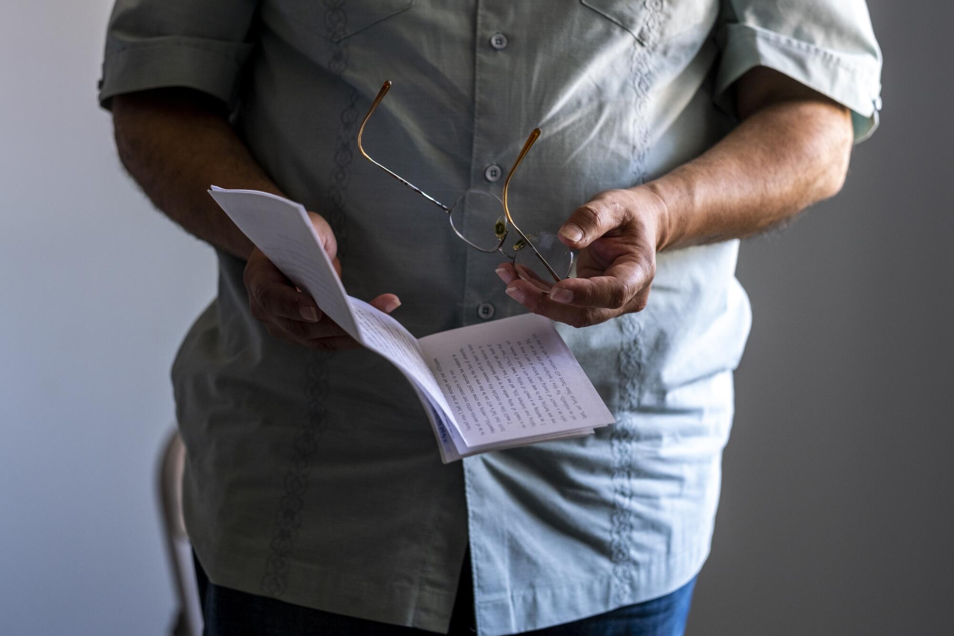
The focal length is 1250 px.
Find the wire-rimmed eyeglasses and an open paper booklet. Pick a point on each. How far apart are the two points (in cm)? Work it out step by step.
Wire-rimmed eyeglasses: pixel (493, 224), depth ≈ 72.3 cm
Open paper booklet: pixel (444, 364), depth ≈ 70.0 cm
Difference in the image plane ≈ 8.5 cm
Depth difference = 72.3 - 70.0 = 2.3 cm
Total distance = sqrt(difference in the image plane^2 + depth difference^2) = sqrt(8.5^2 + 2.3^2) = 8.8 cm
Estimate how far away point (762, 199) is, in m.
0.798
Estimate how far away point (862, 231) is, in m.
1.047
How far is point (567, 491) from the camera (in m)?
0.774
